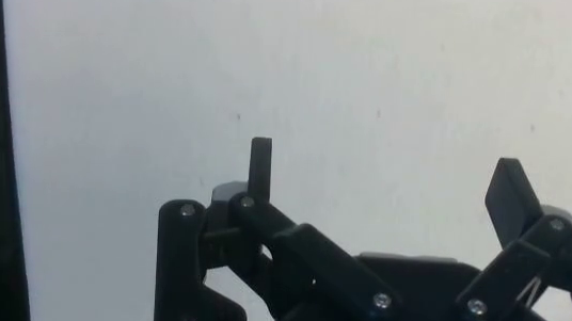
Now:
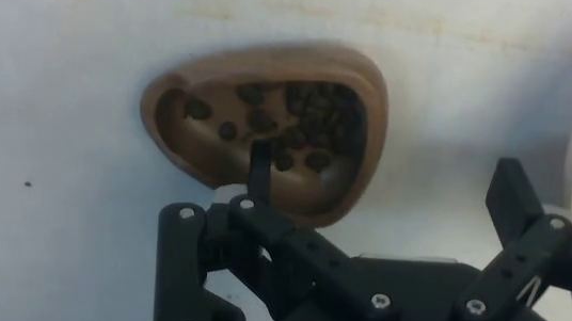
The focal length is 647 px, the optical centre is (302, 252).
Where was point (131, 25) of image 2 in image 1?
out of view
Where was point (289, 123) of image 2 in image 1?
out of view
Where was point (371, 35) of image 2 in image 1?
out of view
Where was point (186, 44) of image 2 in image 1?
out of view
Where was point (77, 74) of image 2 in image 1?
out of view
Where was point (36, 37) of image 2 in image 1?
out of view
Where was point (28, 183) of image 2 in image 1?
out of view
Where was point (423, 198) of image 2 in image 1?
out of view
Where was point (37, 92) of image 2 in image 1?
out of view
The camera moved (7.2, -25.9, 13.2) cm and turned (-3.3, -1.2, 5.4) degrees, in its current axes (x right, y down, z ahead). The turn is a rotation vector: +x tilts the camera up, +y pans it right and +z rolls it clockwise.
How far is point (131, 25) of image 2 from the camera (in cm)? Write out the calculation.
In image 1: out of view, so can't triangulate
Estimated depth ≈ 25.3 cm
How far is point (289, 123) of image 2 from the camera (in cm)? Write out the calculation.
In image 1: out of view, so can't triangulate
Estimated depth ≈ 27.2 cm
